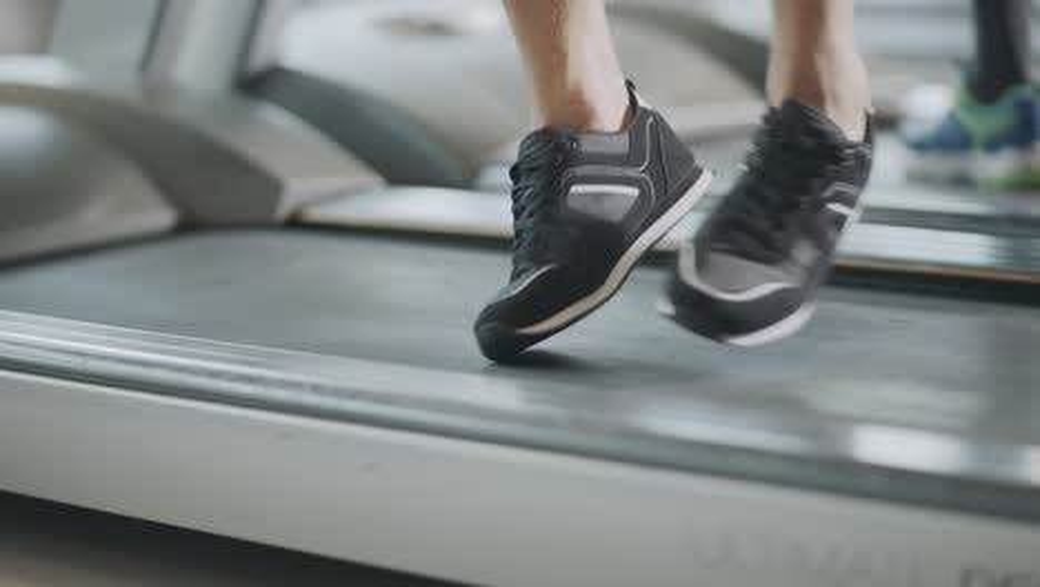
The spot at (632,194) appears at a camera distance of 5.7 ft.
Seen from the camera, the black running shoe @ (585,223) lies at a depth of 5.6 ft.
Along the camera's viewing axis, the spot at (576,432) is 5.2 ft out.
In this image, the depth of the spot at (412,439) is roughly 5.4 ft.
